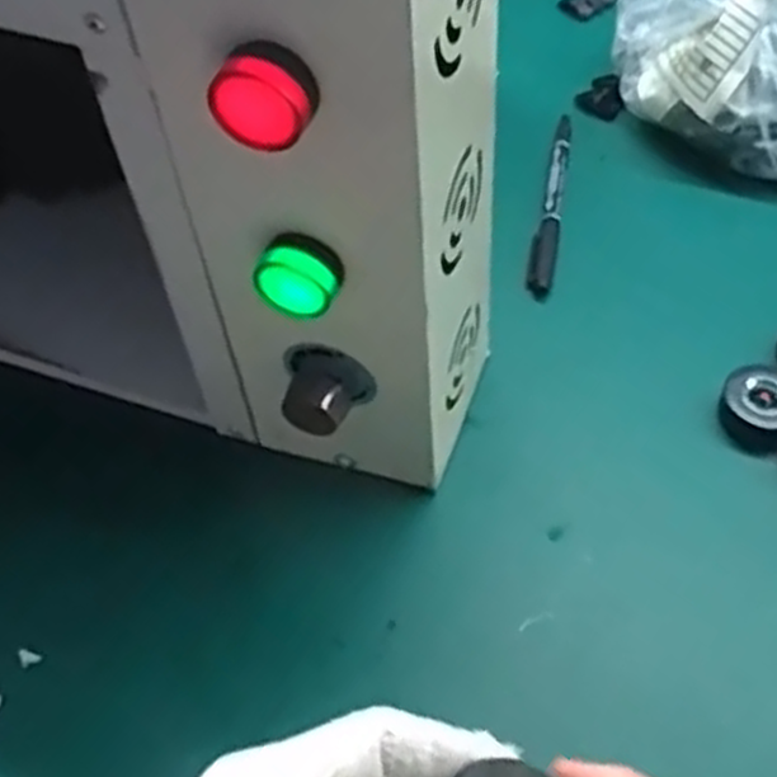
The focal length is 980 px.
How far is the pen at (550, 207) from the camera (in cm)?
56.1
